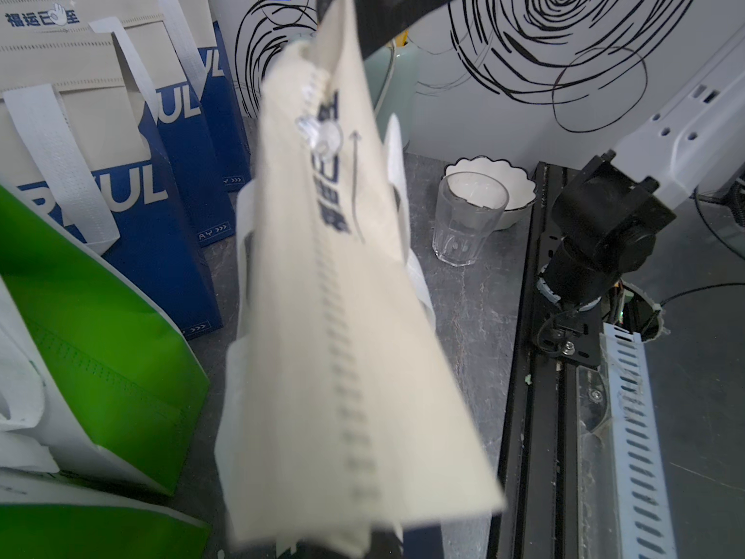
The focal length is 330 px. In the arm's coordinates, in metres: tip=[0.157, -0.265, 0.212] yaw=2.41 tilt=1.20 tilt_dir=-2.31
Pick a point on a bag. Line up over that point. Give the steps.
Bag: at (125, 383)
Going straight down, the gripper lands at: (347, 557)
Gap right in the image ≈ -0.151 m
Gap up in the image ≈ 0.080 m
Image right, in the arm's axes = (cos(yaw), sin(yaw)) = (cos(2.41), sin(2.41)) = (-0.744, 0.668)
Image up, in the arm's axes = (-sin(yaw), cos(yaw)) = (-0.668, -0.744)
Move = gap right * image right + gap up * image up = -0.151 * (-0.744, 0.668) + 0.080 * (-0.668, -0.744) = (0.059, -0.160) m
Goal = tip + move = (0.157, -0.265) + (0.059, -0.160) = (0.216, -0.425) m
Length of the move = sqrt(0.059^2 + (-0.160)^2) = 0.171 m
Lined up already (within 0.02 m)? 0.171 >= 0.02, so no
